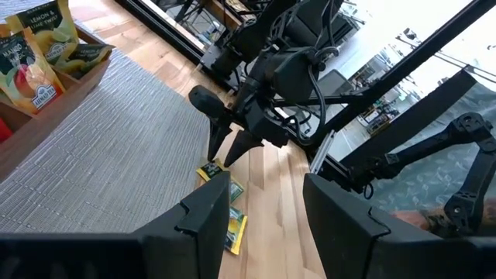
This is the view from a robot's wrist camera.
1. Which is horizontally closer to the right edge of the image, the yellow tea packet seen at (32, 86) or the green tea packet seen at (238, 218)?
A: the green tea packet B: the yellow tea packet
A
2. For a time-of-flight sensor at the lens, would the yellow tea packet seen at (32, 86) or the green tea packet seen at (238, 218) return its echo earlier? Pick the yellow tea packet seen at (32, 86) or the green tea packet seen at (238, 218).
A: the yellow tea packet B: the green tea packet
A
3. To put a marker next to the green tea packet seen at (238, 218) on the side farthest from the yellow tea packet seen at (32, 86), should it go on the right or left of the green tea packet seen at (238, 218) in the photo?
A: left B: right
B
